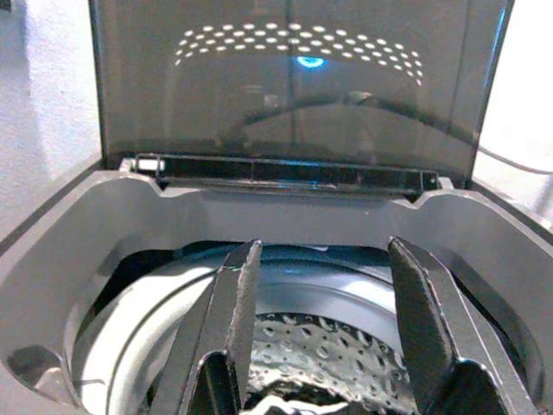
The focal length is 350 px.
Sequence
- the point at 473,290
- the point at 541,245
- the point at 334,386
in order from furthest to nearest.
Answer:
the point at 334,386
the point at 473,290
the point at 541,245

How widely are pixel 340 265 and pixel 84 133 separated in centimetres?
43.3

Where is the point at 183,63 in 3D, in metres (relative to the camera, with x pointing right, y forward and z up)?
(-0.098, 0.364, 0.149)

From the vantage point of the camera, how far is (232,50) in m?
0.36

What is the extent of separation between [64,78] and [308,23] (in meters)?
0.37

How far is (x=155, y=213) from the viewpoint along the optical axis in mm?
379

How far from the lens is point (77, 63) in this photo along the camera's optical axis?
1.647 feet

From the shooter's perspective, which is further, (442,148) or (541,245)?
(442,148)

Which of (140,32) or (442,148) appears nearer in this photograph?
(140,32)

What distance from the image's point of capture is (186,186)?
39.2 centimetres

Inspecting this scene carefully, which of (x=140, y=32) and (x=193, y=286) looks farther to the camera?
(x=193, y=286)

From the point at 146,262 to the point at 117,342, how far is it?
0.10m

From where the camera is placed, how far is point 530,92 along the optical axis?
0.57 meters

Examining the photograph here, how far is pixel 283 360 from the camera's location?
589 mm

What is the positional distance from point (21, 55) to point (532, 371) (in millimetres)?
678

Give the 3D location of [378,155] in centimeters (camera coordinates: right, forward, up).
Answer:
(11.9, 42.3, 6.3)

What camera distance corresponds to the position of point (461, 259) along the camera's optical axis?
1.270 feet

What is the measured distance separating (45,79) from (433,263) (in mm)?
594

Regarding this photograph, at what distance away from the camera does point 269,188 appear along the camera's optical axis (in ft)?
1.31

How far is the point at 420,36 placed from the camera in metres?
0.37

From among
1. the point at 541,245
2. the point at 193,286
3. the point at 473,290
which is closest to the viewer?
the point at 541,245

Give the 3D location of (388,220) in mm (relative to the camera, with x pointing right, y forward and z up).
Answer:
(128, 412, -14)

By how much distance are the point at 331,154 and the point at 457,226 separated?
0.16 m
